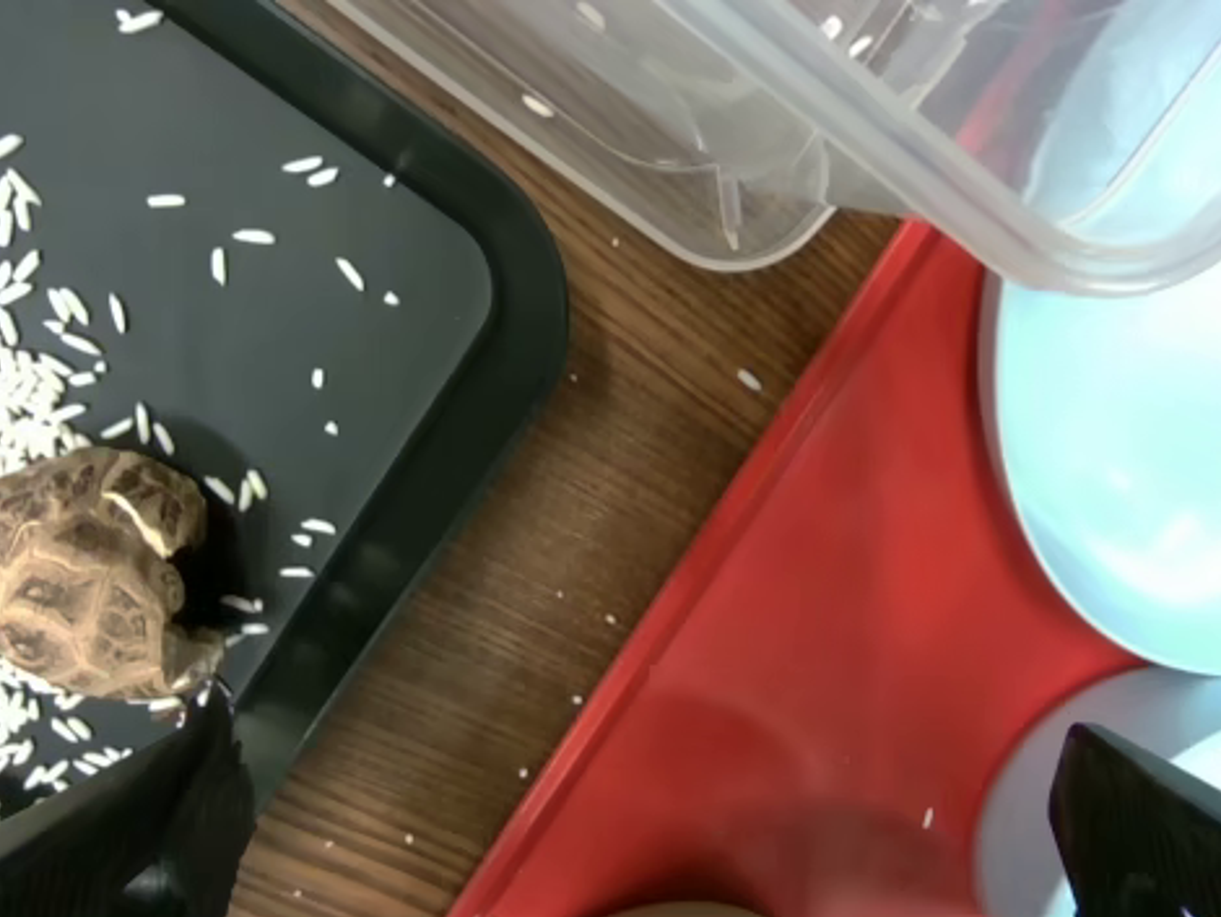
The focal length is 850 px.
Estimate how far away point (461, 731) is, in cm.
19.9
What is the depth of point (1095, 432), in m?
0.204
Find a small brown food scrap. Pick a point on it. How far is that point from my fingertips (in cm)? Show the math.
Where the fingertips would meet: pixel (641, 769), depth: about 9.5 cm
Small brown food scrap: pixel (79, 572), depth: about 14.0 cm
Ahead = object depth - fingertip depth = 14.0 - 9.5 = 4.5 cm
Right of the fingertips: about -9.4 cm
Down from the fingertips: about -1.7 cm
Total distance = sqrt(ahead^2 + right^2 + down^2) = sqrt(4.5^2 + (-9.4)^2 + (-1.7)^2) = 10.6 cm
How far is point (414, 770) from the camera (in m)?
0.199
